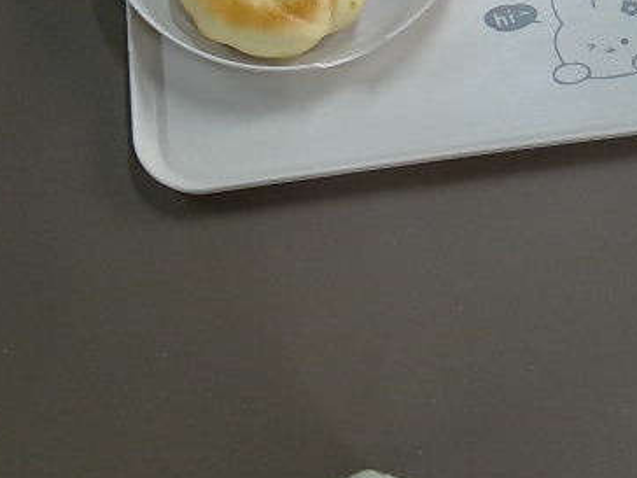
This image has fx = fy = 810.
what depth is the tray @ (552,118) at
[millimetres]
406 mm
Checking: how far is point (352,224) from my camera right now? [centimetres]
39.6 cm
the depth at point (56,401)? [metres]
0.380 m
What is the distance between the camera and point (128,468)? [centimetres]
36.9 cm
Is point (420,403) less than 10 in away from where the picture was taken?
No
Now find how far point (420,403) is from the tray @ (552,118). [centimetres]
15.7 cm
